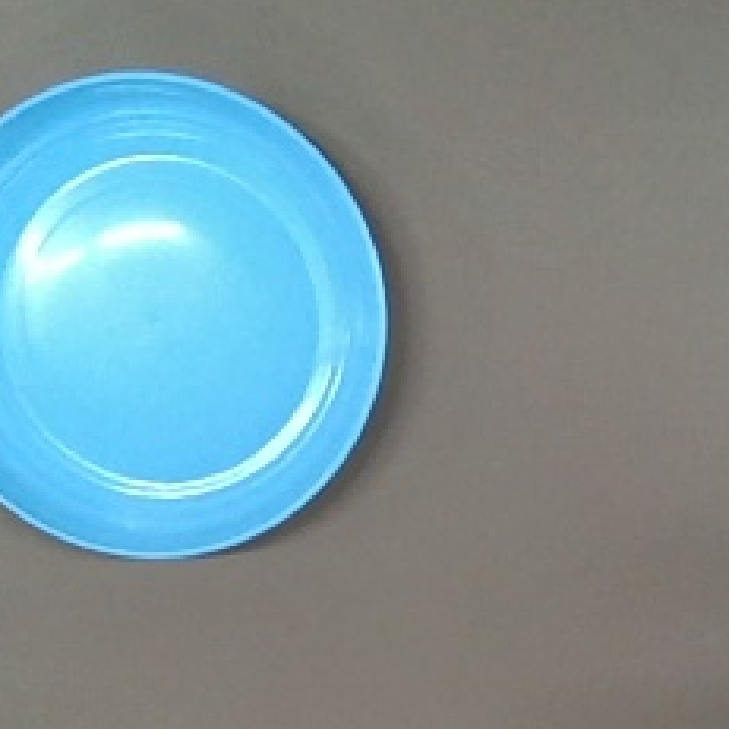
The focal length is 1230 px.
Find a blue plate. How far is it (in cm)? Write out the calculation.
Position in the image: (143, 276)
Opposite edges: (148, 74), (148, 557)
Apparent size = 557 - 74 = 483 px
Physical size ≈ 20.0 cm
Depth = focal length × physical size / apparent size = 1230 × 20.0 / 483 = 50.9 cm
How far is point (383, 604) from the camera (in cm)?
55.3
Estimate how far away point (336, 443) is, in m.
0.52
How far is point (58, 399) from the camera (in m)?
0.53
